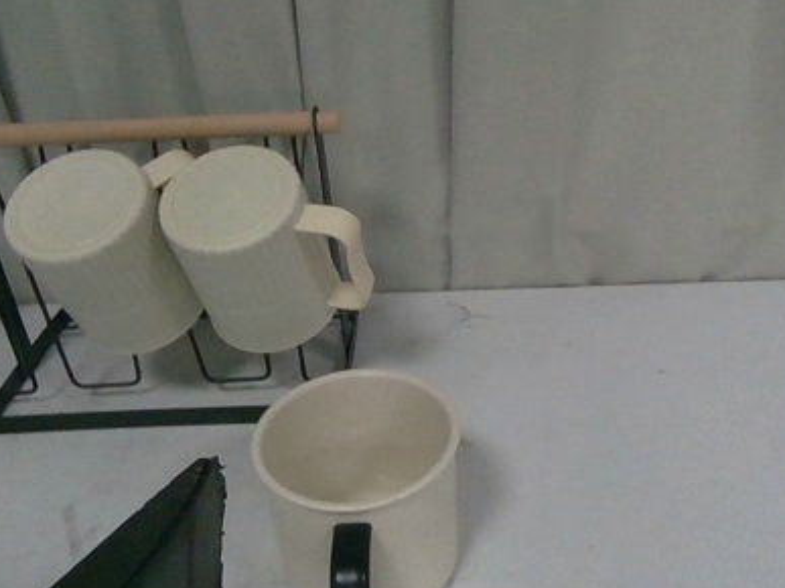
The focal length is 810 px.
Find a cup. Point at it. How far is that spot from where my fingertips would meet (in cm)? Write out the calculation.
Where the fingertips would meet: pixel (518, 463), depth ≈ 10.0 cm
Cup: pixel (353, 453), depth ≈ 44.0 cm
Forward = object depth - fingertip depth = 44.0 - 10.0 = 34.0 cm
Right of the fingertips ≈ -6.3 cm
Down from the fingertips ≈ 7.1 cm
Straight-line distance = sqrt(forward^2 + right^2 + down^2) = sqrt(34.0^2 + (-6.3)^2 + 7.1^2) = 35.3 cm
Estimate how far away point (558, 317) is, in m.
0.60
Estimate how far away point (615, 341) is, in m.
0.58
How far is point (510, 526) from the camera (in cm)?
43.3
